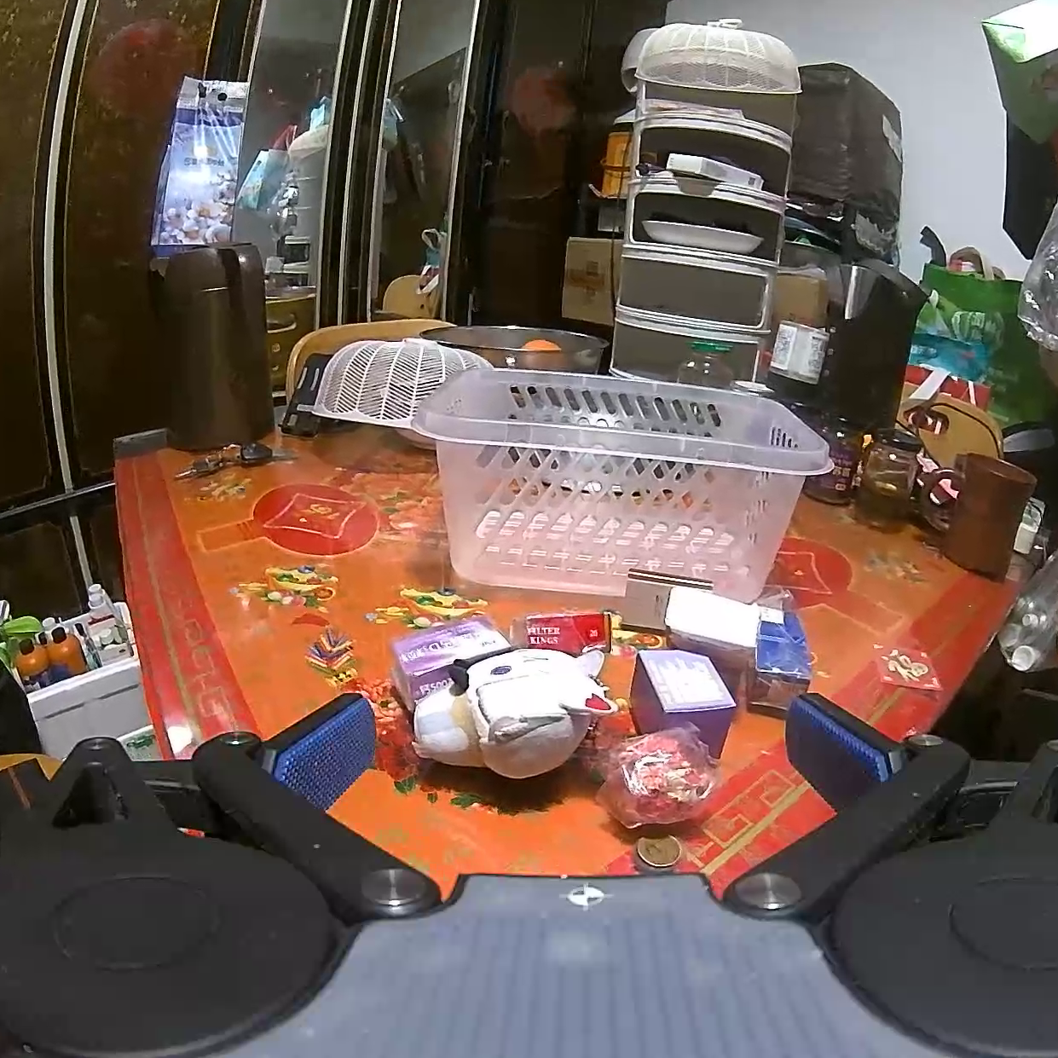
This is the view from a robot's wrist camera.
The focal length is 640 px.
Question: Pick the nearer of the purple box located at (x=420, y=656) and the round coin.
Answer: The round coin.

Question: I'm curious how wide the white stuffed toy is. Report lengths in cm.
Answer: 5.6 centimetres.

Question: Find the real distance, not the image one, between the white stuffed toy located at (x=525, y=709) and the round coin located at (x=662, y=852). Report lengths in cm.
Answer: 8.8 centimetres.

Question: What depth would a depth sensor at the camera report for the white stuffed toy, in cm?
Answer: 25.8 centimetres.

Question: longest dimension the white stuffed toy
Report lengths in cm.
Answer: 8.9 centimetres.

